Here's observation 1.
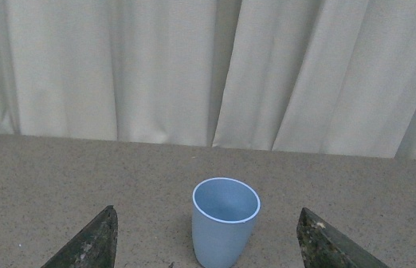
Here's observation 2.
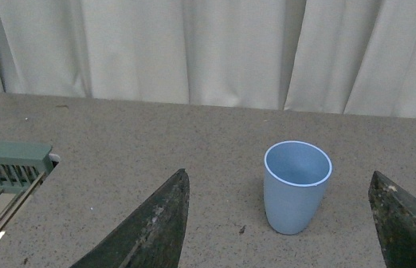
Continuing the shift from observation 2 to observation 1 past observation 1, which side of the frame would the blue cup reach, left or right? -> left
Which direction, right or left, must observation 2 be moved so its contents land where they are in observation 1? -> left
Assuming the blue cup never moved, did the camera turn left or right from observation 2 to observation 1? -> right
